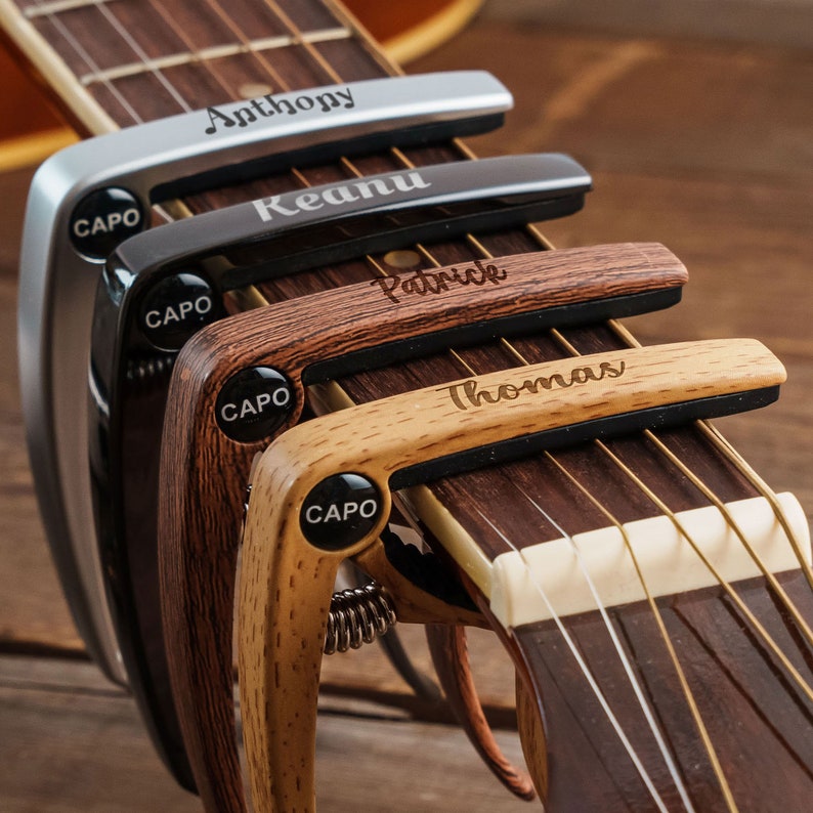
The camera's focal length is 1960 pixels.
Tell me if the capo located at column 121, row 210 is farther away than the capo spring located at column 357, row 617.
Yes.
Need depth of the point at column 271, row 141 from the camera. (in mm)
334 mm.
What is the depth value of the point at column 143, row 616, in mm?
347 mm.
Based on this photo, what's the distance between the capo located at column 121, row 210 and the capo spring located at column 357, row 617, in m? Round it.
0.10 m.
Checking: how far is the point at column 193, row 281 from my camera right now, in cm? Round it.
30 cm.
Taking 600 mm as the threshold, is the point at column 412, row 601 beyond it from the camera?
No.
